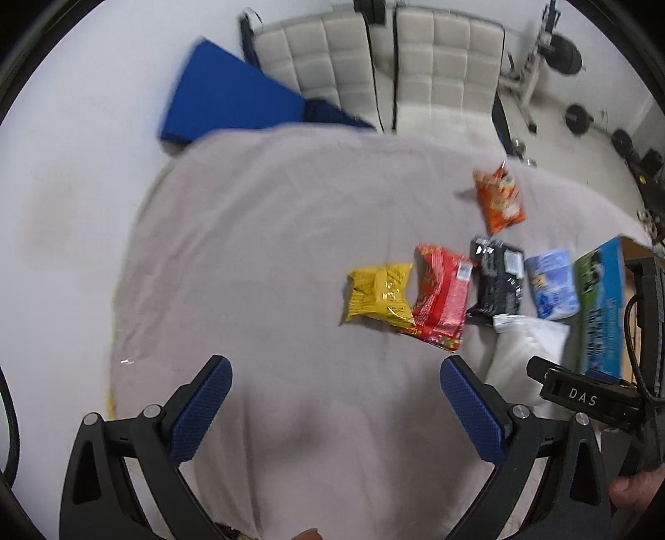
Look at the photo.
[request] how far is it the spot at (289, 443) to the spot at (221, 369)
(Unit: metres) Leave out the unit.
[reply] 0.218
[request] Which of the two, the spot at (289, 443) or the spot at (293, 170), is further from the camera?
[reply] spot at (293, 170)
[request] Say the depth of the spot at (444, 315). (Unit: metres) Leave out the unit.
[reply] 0.261
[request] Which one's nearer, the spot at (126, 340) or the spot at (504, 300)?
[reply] spot at (504, 300)
